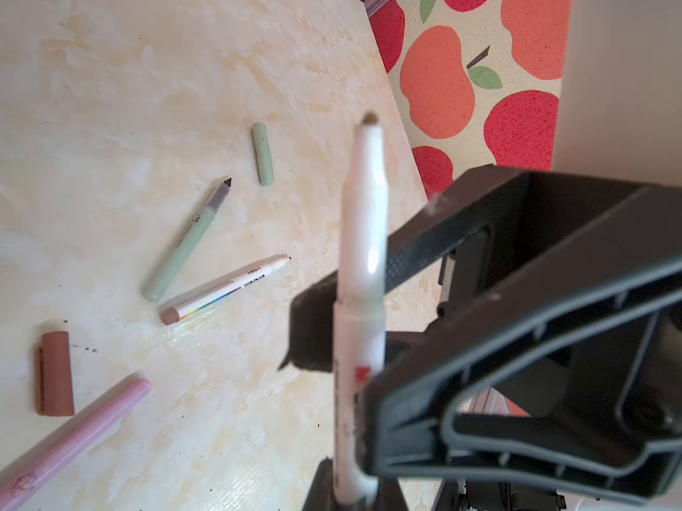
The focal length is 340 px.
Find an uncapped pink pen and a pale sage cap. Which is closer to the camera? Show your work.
Uncapped pink pen: pixel (65, 449), depth ≈ 17.4 cm
Pale sage cap: pixel (262, 152), depth ≈ 32.9 cm
Compare the depths: 17.4 < 32.9
Closer to the camera: uncapped pink pen
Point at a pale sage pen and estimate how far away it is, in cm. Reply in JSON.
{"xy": [184, 241], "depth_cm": 24.8}
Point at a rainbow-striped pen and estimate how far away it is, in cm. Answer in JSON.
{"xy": [225, 289], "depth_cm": 26.4}
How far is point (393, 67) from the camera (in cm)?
69.4
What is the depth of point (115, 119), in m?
0.237
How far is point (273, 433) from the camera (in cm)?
28.1
